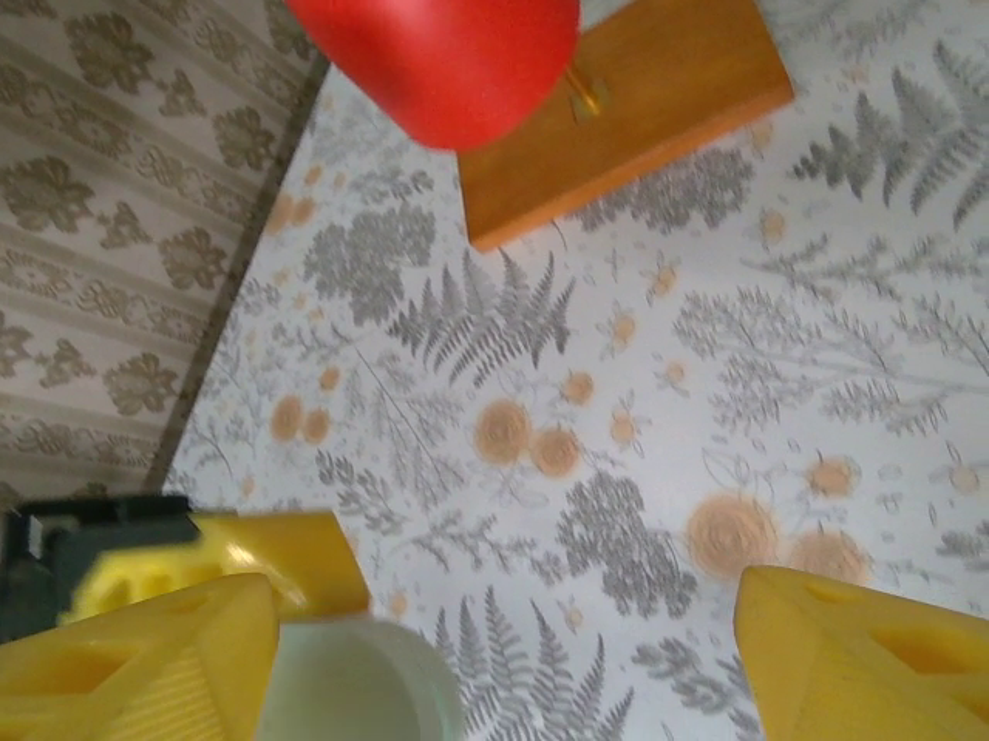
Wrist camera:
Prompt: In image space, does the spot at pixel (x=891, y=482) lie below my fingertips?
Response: No.

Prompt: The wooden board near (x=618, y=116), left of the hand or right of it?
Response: Right.

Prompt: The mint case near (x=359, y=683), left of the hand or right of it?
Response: Left.

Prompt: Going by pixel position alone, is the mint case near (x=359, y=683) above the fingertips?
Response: No.

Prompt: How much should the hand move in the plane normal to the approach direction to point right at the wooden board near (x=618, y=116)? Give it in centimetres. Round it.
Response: 8 centimetres to the right, then 6 centimetres up.

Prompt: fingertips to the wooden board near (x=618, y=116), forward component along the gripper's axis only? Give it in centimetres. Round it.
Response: 33 centimetres.

